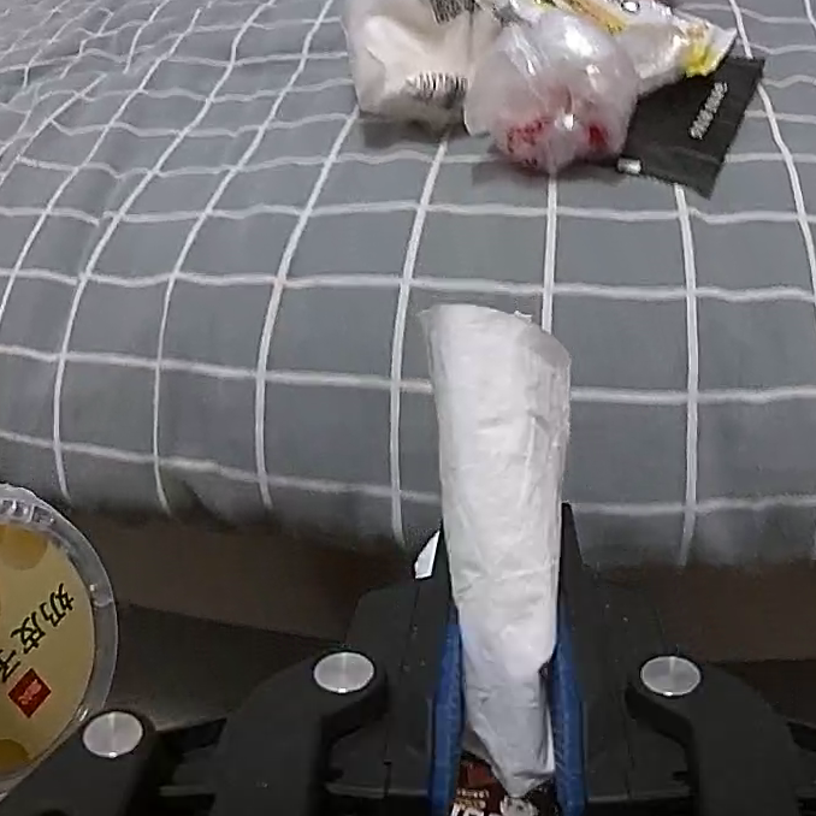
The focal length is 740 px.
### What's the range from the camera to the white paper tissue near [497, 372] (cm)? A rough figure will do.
The depth is 12 centimeters.

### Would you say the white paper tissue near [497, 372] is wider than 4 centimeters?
No.

